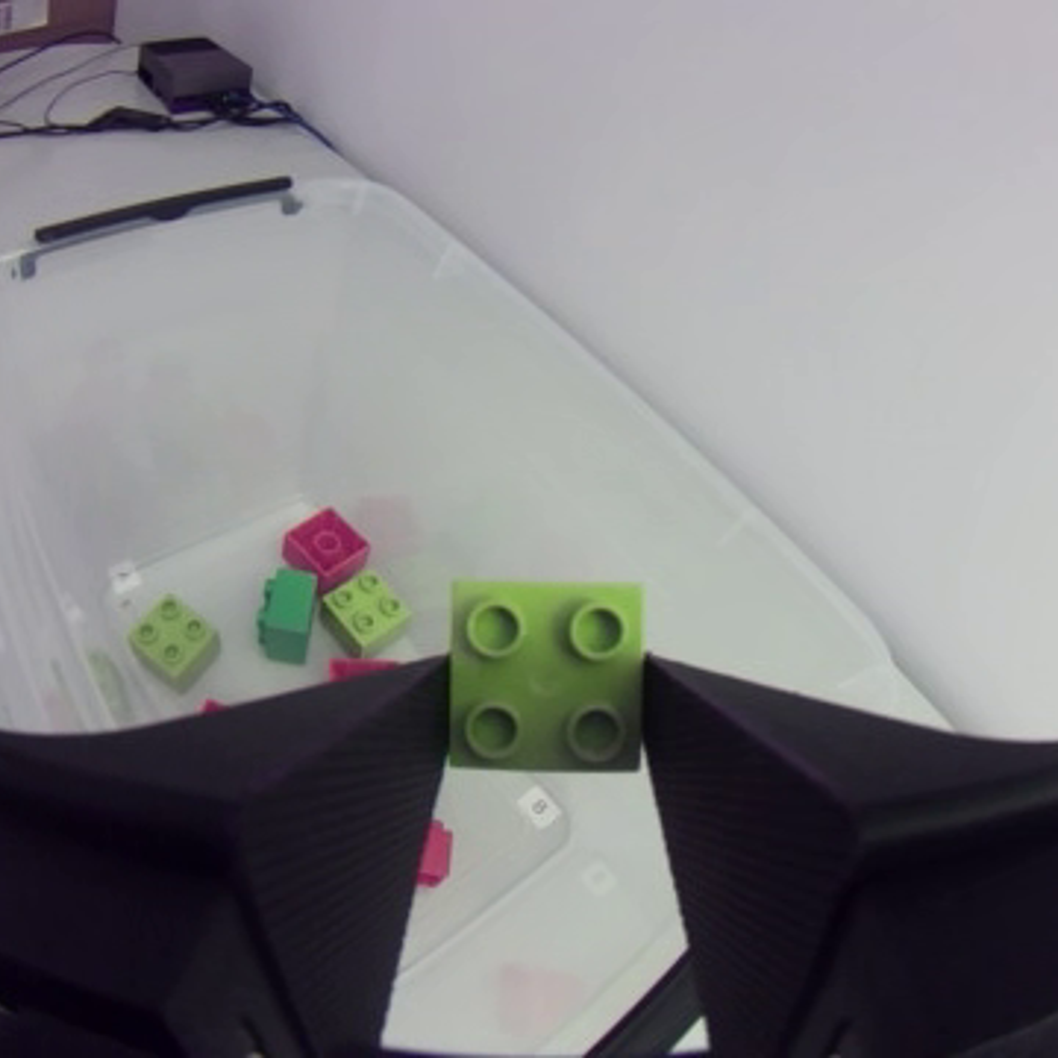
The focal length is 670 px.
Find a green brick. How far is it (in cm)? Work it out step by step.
Location: (545, 674)
Opposite edges: (545, 771), (549, 583)
Size in pixels = sqrt((549 - 545)^2 + (771 - 583)^2) = 188 px
Actual size ≈ 2.9 cm
Depth = focal length * actual size / size in pixels = 670 * 2.9 / 188 = 10.3 cm
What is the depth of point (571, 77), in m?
0.46
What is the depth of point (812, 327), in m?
0.41
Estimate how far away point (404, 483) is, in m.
0.29
